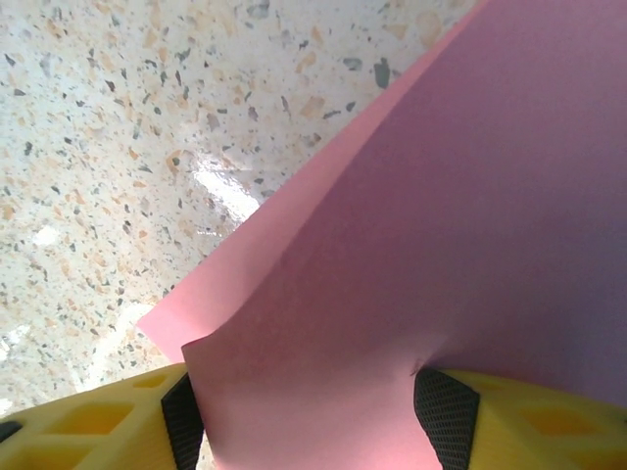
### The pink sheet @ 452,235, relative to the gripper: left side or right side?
right

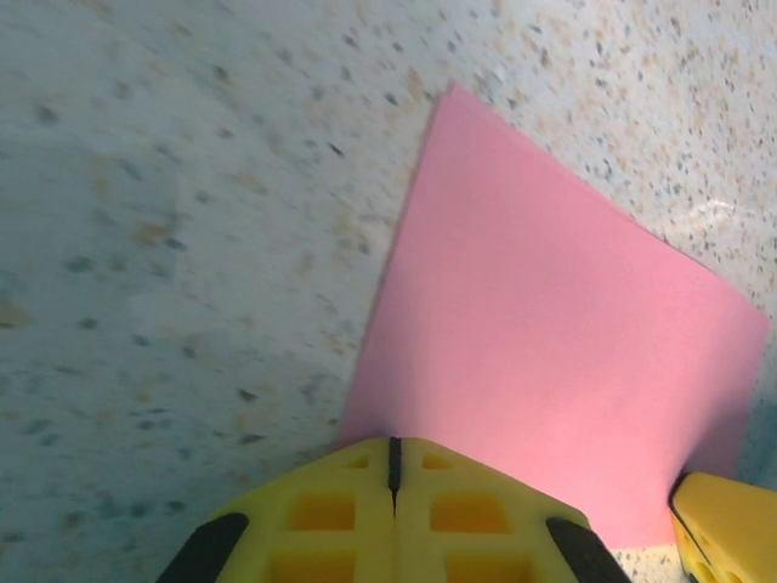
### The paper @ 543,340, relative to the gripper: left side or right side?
right

